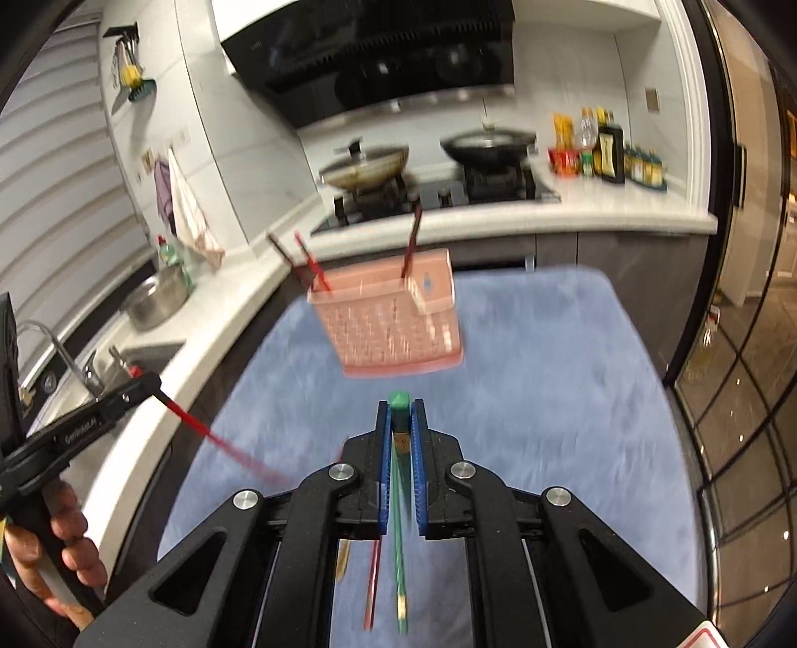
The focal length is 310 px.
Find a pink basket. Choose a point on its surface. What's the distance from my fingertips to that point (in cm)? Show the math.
Where the fingertips would meet: at (403, 420), depth ~ 12.9 cm
Pink basket: at (386, 325), depth ~ 39.7 cm
Forward = object depth - fingertip depth = 39.7 - 12.9 = 26.8 cm
Right of the fingertips ~ -1.9 cm
Down from the fingertips ~ -5.0 cm
Distance = sqrt(forward**2 + right**2 + down**2) = sqrt(26.8**2 + (-1.9)**2 + (-5.0)**2) = 27.3 cm
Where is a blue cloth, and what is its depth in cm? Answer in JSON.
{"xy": [554, 395], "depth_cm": 35.3}
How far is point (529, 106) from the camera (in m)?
0.889
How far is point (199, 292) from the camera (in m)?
0.816
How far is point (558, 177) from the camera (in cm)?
91.6
